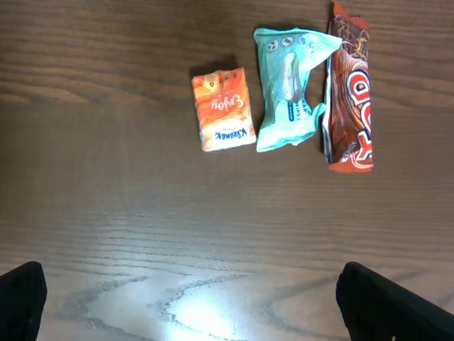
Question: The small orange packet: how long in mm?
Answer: 75

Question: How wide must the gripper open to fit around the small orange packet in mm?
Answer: 49

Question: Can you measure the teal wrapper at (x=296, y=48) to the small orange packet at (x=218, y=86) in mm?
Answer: 79

